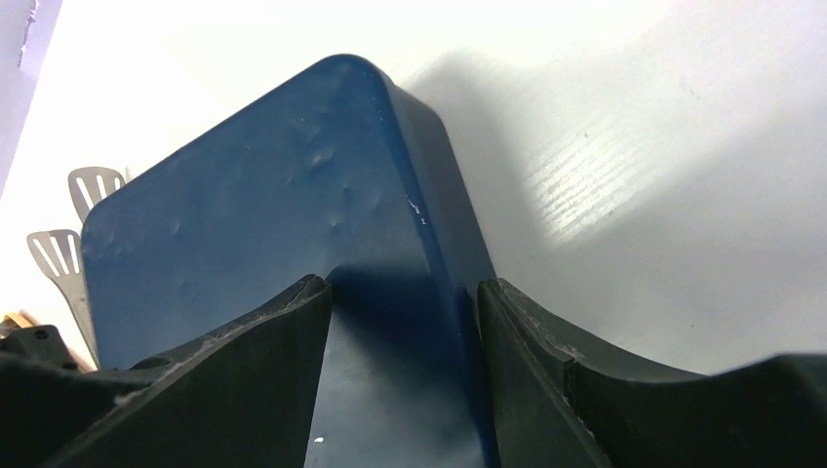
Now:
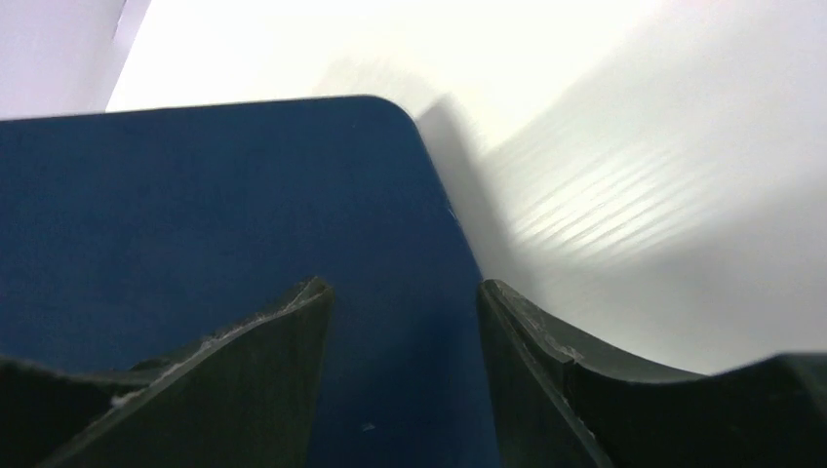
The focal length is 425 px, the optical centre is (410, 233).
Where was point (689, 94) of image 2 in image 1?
[504, 111]
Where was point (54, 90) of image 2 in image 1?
out of view
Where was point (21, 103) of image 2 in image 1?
out of view
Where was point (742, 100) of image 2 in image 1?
[540, 115]
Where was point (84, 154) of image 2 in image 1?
out of view
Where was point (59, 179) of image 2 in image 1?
out of view
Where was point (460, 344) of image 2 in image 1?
hidden
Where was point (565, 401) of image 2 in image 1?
on the gripper
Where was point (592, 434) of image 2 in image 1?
on the gripper
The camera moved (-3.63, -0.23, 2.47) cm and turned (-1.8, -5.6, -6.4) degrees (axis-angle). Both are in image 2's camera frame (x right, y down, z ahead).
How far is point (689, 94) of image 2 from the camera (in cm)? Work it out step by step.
Match in image 1: (504, 111)
Lens distortion: small
Corrected for the turn = (504, 111) rotated by (1.8, 5.6, 6.4) degrees = (564, 107)
Shift in x = 564 - 689 = -125 px
Pixels from centre = 564 - 410 = 154 px
Depth = (focal length * move right - pixels from centre * move ahead) / shift = (425 * (-3.63) - 154 * 2.47) / (-125) = (-1542.75 - 380.38) / (-125) = -1923.13 / (-125) = 15.4 cm
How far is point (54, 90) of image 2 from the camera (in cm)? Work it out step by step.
Match in image 1: out of view, so can't triangulate
Depth by eye ≈ 55.0 cm
